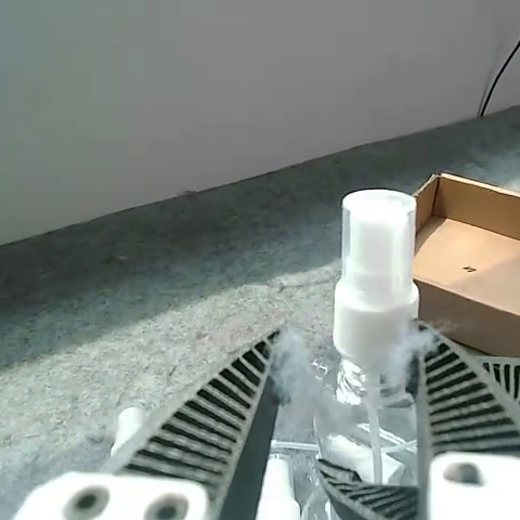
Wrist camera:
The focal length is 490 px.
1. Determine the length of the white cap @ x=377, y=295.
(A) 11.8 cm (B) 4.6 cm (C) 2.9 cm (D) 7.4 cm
(B) 4.6 cm
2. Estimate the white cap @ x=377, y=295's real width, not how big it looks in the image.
1.9 cm
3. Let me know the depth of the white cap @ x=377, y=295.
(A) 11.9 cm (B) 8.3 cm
(A) 11.9 cm
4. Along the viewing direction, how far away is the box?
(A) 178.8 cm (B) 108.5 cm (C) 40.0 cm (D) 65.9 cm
(C) 40.0 cm
